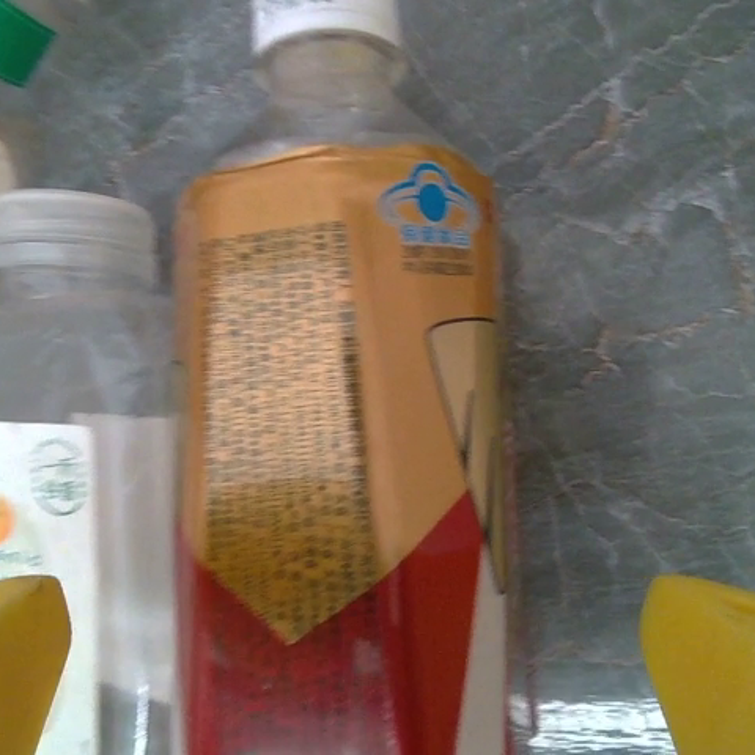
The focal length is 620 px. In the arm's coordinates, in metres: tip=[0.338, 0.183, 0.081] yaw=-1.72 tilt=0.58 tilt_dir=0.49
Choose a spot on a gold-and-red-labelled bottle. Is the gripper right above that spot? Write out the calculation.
Gold-and-red-labelled bottle: at (337, 456)
Going straight down, the gripper lands at: (357, 599)
Gap right in the picture: about -0.004 m
Gap up in the picture: about 0.022 m
Picture right, in the arm's axes = (cos(yaw), sin(yaw)) = (cos(-1.72), sin(-1.72)) = (-0.149, -0.989)
Picture up, in the arm's axes = (-sin(yaw), cos(yaw)) = (0.989, -0.149)
Move = gap right * picture right + gap up * picture up = -0.004 * (-0.149, -0.989) + 0.022 * (0.989, -0.149) = (0.022, 0.001) m
Target = tip + move = (0.338, 0.183) + (0.022, 0.001) = (0.360, 0.184) m
Length of the move = sqrt(0.022^2 + 0.001^2) = 0.022 m
Lined up (within 0.02 m)? 0.022 >= 0.02, so no
